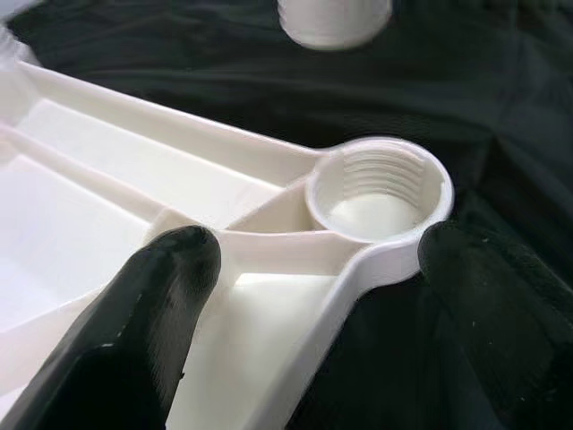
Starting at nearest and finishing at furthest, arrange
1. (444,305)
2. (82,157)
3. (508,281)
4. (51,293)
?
(508,281) < (444,305) < (51,293) < (82,157)

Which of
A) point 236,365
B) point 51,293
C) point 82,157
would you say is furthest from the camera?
point 82,157

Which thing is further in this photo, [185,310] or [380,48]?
[380,48]

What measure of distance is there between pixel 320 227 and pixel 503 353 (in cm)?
7.6

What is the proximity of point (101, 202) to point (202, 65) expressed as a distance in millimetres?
144

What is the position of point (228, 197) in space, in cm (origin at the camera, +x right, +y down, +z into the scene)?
(-3.1, -0.8, 18.6)

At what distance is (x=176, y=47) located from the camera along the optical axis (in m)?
0.315

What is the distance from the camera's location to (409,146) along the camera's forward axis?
154 millimetres

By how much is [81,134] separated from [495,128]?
25.3 cm

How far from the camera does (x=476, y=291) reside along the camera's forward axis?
76 mm

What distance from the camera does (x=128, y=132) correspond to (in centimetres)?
23.8

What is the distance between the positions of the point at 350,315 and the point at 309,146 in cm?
9.8

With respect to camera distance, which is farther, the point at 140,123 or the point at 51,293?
the point at 140,123

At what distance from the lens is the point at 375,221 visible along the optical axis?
0.153 meters

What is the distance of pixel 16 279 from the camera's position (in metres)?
0.182

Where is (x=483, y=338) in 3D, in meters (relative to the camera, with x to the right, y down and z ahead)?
(0.040, 0.026, 0.075)

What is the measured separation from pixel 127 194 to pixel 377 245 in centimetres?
13.7

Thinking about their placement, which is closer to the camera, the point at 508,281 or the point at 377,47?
the point at 508,281

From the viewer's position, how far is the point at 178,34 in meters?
0.329

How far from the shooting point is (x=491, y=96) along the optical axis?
204mm

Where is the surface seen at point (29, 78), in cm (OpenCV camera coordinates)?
(-19.5, -10.1, 27.1)

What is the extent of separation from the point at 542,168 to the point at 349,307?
11.6 cm

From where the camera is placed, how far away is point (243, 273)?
14.6 centimetres
